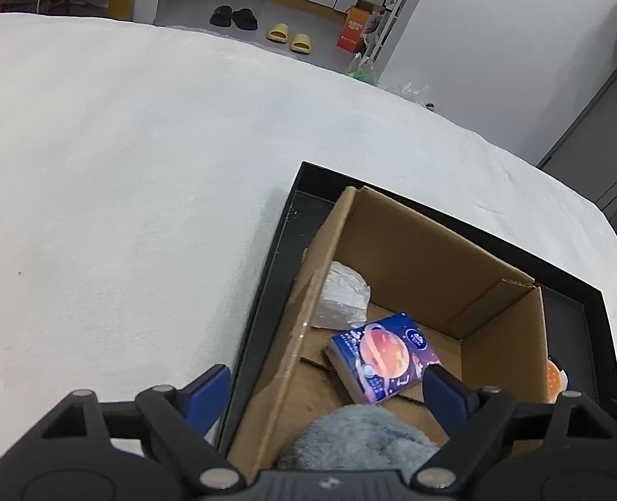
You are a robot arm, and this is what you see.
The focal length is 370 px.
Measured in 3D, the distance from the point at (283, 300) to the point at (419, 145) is 0.347 meters.
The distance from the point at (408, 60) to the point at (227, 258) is 1.395 meters.
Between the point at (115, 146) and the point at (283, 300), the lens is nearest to the point at (283, 300).
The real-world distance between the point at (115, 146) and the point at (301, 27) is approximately 2.019 meters.
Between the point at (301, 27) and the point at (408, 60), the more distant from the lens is the point at (301, 27).
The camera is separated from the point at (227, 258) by 0.288 meters.
